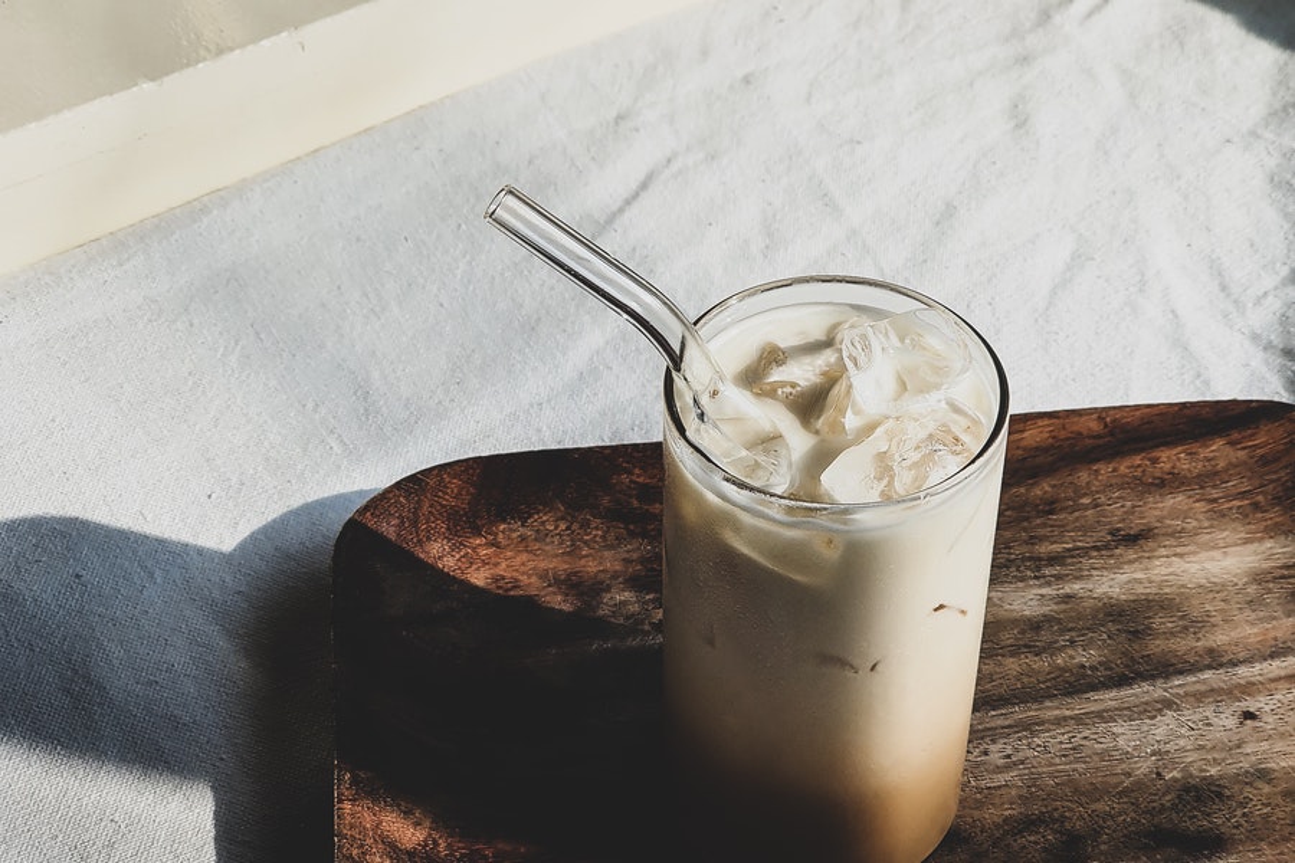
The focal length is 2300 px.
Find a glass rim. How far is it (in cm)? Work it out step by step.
Position in the image: (859, 505)
Opposite edges: (664, 387), (1006, 422)
Apparent span = sqrt((1006 - 664)**2 + (422 - 387)**2) = 344 px
True span ~ 7.4 cm
Depth = focal length * true span / apparent span = 2300 * 7.4 / 344 = 49.5 cm
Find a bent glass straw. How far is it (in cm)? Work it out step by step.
Position in the image: (652, 327)
Opposite edges: (505, 186), (784, 479)
Apparent span = sqrt((784 - 505)**2 + (479 - 186)**2) = 405 px
True span ~ 9.1 cm
Depth = focal length * true span / apparent span = 2300 * 9.1 / 405 = 51.7 cm
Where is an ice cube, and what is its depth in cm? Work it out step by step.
Position in the image: (905, 455)
Opposite edges: (825, 491), (982, 422)
Apparent span = sqrt((982 - 825)**2 + (491 - 422)**2) = 171 px
True span ~ 3.7 cm
Depth = focal length * true span / apparent span = 2300 * 3.7 / 171 = 49.8 cm
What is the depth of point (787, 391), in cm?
51.7
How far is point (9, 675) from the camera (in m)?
0.672
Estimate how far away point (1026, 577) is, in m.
0.634
